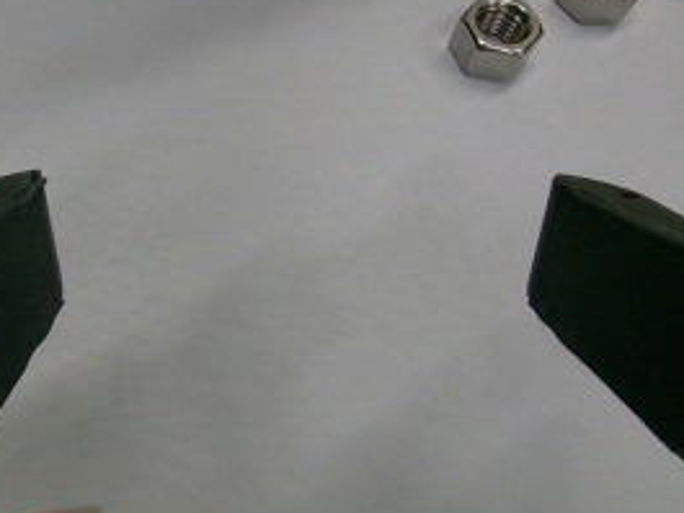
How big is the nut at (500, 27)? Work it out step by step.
Actual size ≈ 2.5 cm
Endpoints: (470, 76), (518, 0)
Apparent size = √((518 - 470)² + (76 - 0)²) = 90 px
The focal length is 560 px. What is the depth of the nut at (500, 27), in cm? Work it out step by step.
Distance = focal length × actual size / apparent size = 560 × 2.5 / 90 = 15.6 cm
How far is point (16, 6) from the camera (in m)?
0.172
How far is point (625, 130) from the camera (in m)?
0.158
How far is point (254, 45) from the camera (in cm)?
16.7
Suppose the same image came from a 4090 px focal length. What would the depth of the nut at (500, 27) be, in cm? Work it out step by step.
Distance = focal length × actual size / apparent size = 4090 × 2.5 / 90 = 113.6 cm
